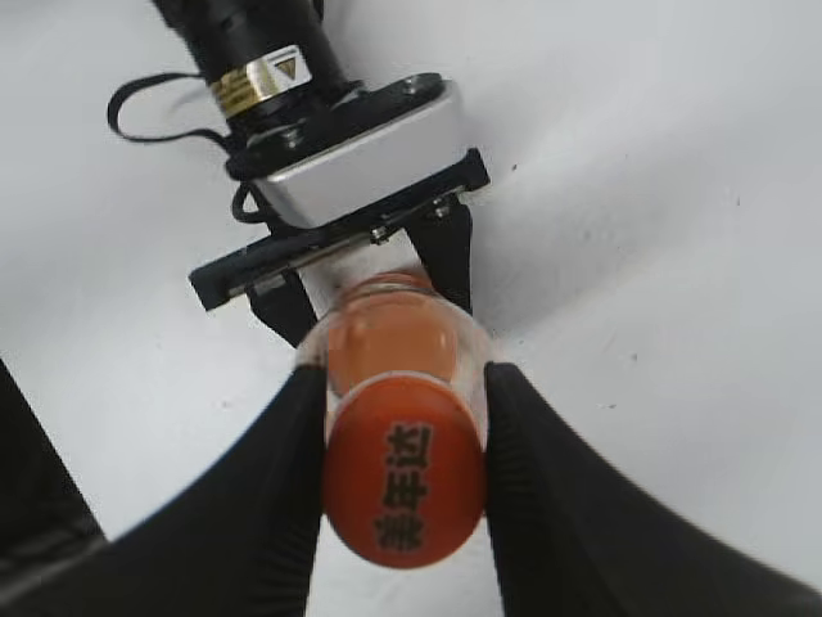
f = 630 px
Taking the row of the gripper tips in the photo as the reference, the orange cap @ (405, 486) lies below it.
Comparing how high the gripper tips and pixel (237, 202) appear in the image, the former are lower.
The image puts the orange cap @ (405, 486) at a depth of 10.2 cm.
